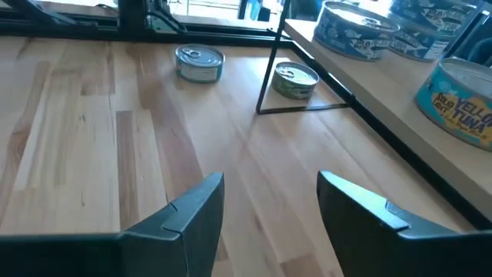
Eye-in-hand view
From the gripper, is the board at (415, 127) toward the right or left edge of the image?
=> right
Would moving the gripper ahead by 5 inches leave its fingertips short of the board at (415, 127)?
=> no
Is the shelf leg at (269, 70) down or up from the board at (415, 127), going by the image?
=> up
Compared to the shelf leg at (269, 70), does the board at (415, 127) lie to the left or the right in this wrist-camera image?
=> right
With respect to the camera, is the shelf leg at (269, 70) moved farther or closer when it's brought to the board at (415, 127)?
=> closer
